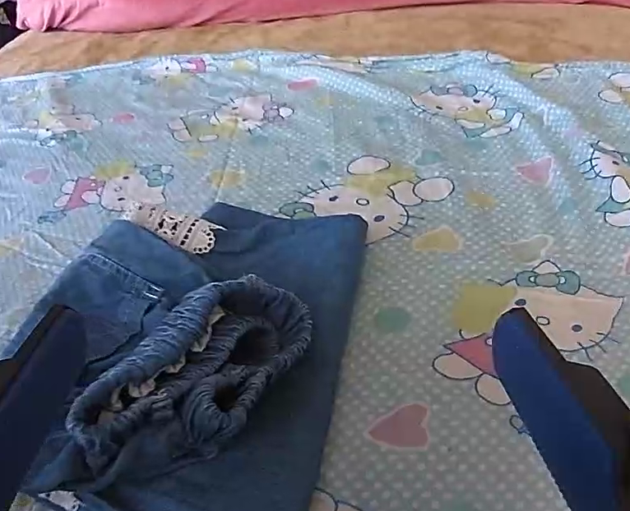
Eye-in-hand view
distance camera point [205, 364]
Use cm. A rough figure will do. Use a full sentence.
From where the picture was taken, point [205, 364] is about 22cm away.
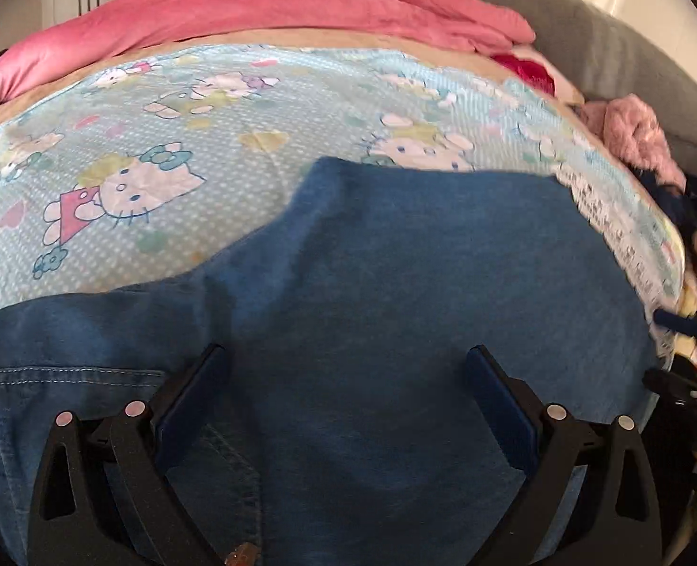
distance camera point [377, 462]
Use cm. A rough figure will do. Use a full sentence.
From where the picture was taken, point [377, 462] is about 9cm away.
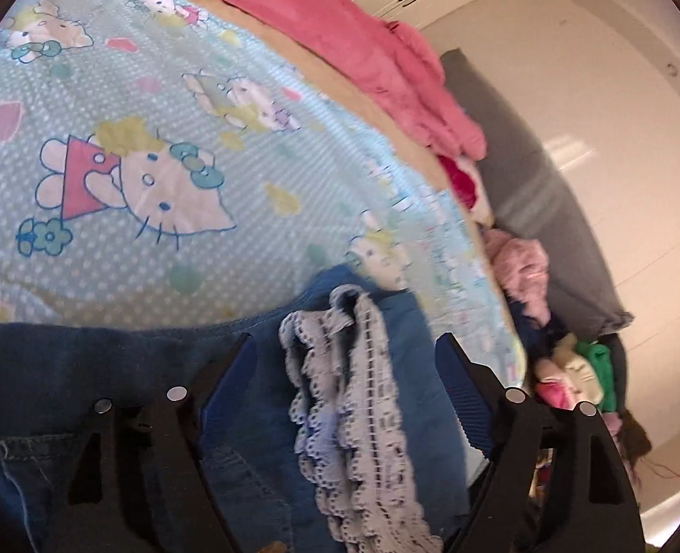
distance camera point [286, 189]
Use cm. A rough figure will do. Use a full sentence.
From where the picture was taken, point [286, 189] is about 21cm away.
